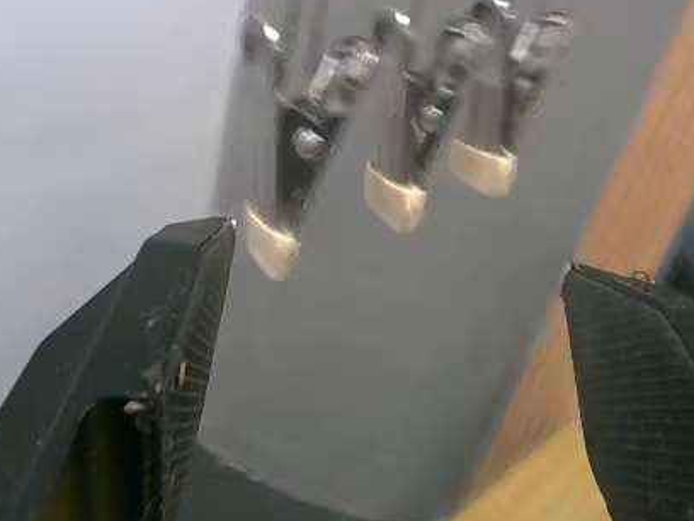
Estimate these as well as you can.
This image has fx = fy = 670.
Which is nearest the camera out of point (637, 285) and point (2, 423)?
Answer:
Point (2, 423).
Point (652, 511) is how far from the camera? Roughly is fine.
Answer:
About 8 cm.
Is distance camera to point (635, 520) smaller than 4 cm?
Answer:
Nope.
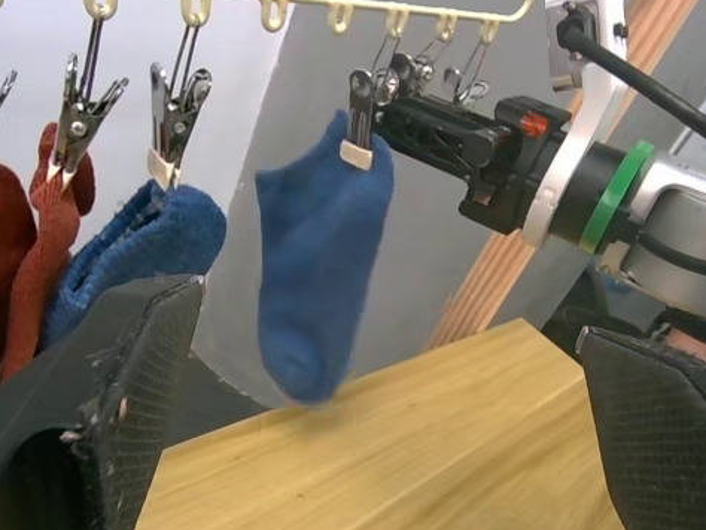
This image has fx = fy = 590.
Which is nearest the camera out of point (143, 489) and the small metal clips at (361, 107)?
Answer:
Point (143, 489).
Point (249, 481) is how far from the camera? Roughly is fine.
Answer:
About 40 cm.
Is distance camera to point (313, 500) smaller than 20 cm?
Answer:
Nope.
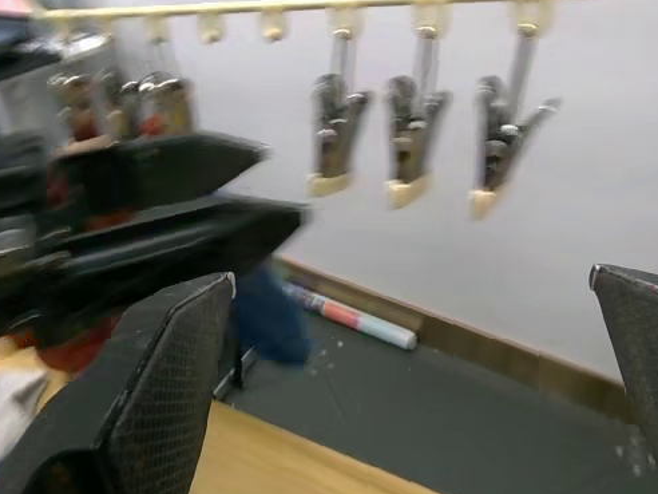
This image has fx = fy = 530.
Which is nearest the camera out of point (351, 469) and point (103, 431)?
Answer:
Point (103, 431).
Point (155, 398) is how far from the camera? Roughly is fine.
Answer:
About 7 cm.
Is distance camera to point (369, 479) smaller than 60 cm?
Answer:
Yep.
